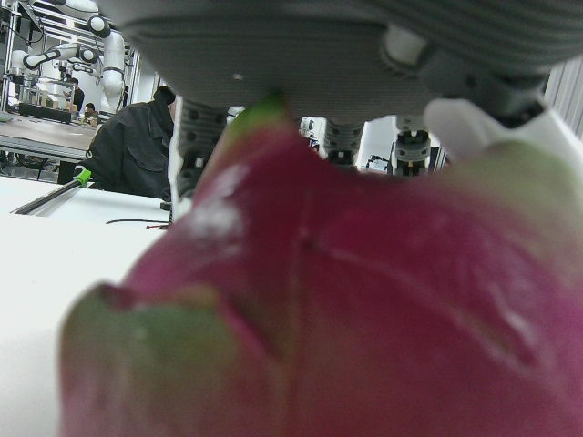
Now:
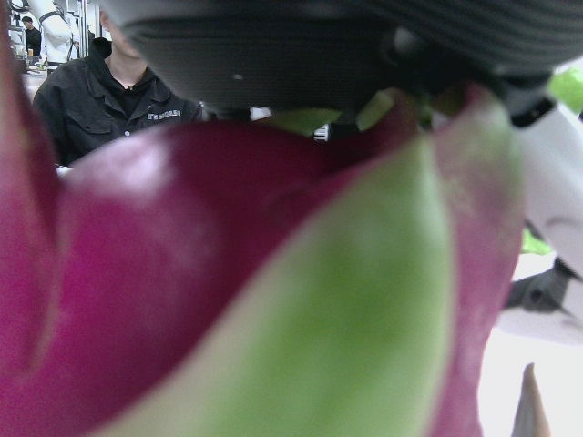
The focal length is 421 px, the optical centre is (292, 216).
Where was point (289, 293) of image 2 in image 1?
out of view
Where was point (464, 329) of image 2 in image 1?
out of view
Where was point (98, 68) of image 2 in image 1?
[161, 112]
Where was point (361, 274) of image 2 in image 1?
out of view
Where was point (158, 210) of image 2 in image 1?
out of view
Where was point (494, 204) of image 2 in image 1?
out of view
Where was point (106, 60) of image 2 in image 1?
[168, 106]
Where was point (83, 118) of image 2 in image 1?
[140, 155]
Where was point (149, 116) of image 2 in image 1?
hidden
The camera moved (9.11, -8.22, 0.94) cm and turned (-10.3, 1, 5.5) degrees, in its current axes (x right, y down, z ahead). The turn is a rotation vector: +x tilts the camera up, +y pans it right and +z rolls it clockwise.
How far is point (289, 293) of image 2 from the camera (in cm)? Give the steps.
Same point in image 1: out of view, so can't triangulate
Depth by eye ~ 7.6 cm
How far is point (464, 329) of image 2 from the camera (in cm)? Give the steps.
Same point in image 1: out of view, so can't triangulate
Depth by eye ~ 9.1 cm
